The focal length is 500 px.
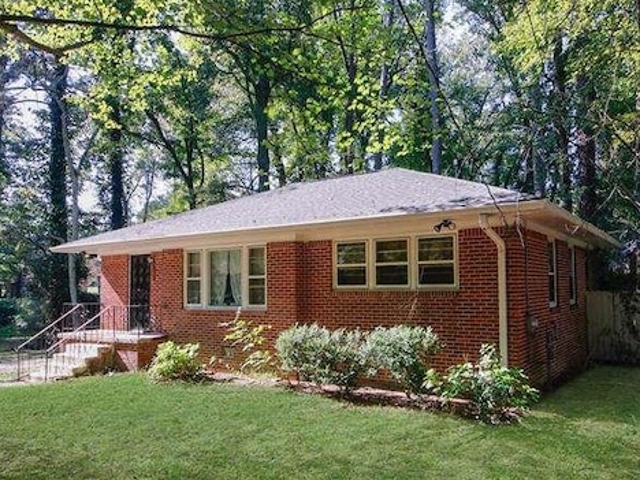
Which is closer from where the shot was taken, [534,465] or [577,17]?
[534,465]

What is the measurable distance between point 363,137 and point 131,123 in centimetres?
1171

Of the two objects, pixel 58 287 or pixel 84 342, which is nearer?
pixel 84 342

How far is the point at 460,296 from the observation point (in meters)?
8.20

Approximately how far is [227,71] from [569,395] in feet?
70.8

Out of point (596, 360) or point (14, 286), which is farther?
point (14, 286)

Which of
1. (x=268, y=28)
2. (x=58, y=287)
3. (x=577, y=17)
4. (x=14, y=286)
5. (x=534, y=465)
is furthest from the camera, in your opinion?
(x=14, y=286)

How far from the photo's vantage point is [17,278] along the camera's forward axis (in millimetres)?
34793

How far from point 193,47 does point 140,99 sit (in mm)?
1833

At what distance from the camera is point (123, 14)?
9.56 metres

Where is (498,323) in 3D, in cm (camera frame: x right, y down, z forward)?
(284, 133, 775)

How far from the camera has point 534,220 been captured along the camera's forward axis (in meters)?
8.51

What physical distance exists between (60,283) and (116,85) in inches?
653

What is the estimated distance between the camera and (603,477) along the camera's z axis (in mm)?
4627

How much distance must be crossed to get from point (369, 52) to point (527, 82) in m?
11.4

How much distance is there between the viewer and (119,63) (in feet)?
34.6

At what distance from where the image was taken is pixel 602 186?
55.5ft

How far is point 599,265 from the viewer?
568 inches

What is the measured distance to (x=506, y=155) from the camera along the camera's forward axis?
22.4 m

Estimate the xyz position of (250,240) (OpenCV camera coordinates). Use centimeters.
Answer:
(-145, 1, 1084)

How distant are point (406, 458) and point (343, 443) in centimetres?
87

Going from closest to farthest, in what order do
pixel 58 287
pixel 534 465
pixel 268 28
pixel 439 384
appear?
pixel 534 465 < pixel 268 28 < pixel 439 384 < pixel 58 287

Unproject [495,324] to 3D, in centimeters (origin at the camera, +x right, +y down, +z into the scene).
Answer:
(282, 136, 780)
